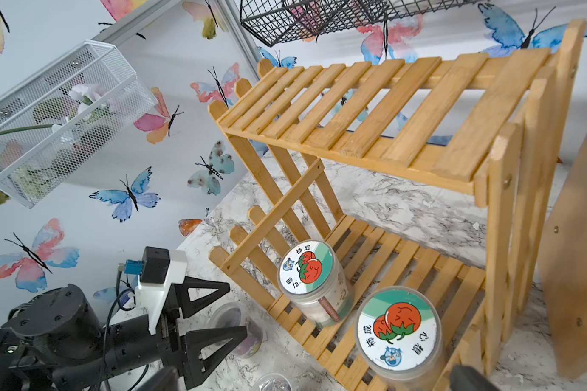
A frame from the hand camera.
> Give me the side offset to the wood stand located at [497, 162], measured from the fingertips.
Maybe 8.0 cm to the right.
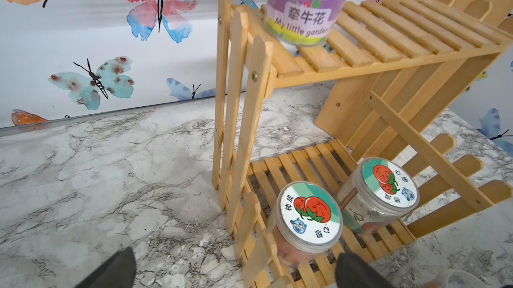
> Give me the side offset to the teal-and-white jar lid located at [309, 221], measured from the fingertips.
Maybe 9.1 cm to the right.
